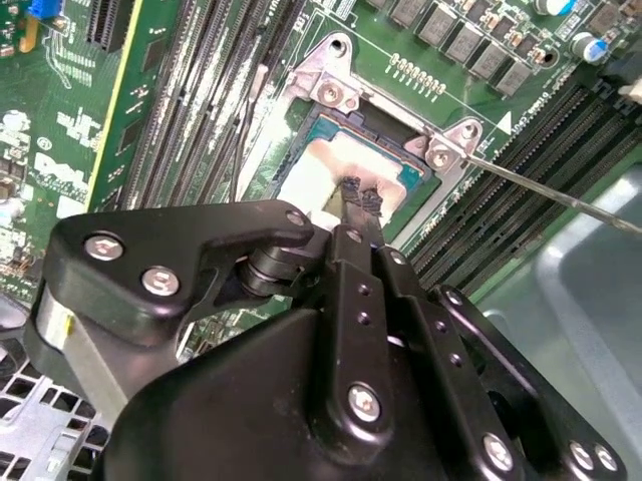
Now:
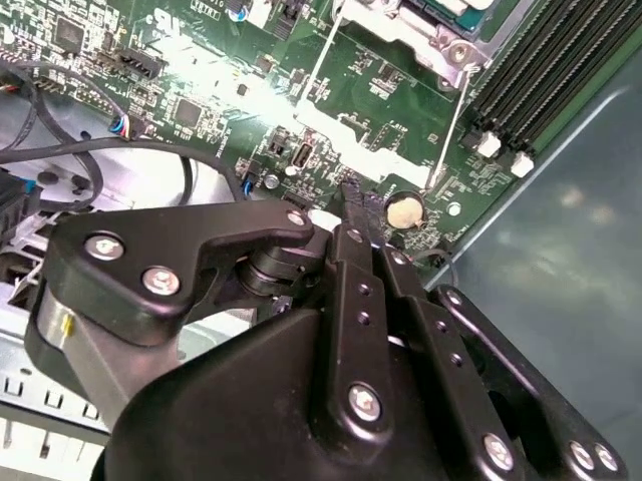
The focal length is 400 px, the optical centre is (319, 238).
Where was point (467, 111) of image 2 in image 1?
hidden
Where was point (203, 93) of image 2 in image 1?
hidden
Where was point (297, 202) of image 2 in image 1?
hidden
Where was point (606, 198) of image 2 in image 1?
hidden
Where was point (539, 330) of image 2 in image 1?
out of view
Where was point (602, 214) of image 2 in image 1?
hidden
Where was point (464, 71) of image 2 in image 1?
hidden
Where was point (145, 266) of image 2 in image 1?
on the gripper
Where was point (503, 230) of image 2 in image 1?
hidden
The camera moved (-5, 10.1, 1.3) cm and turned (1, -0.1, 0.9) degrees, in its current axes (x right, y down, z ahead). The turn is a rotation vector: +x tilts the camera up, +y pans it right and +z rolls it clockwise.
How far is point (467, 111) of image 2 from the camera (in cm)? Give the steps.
Match in image 1: hidden, so can't triangulate
Depth by eye ≈ 18.7 cm
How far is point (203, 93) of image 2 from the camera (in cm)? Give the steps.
Match in image 1: hidden, so can't triangulate
Depth by eye ≈ 18.9 cm
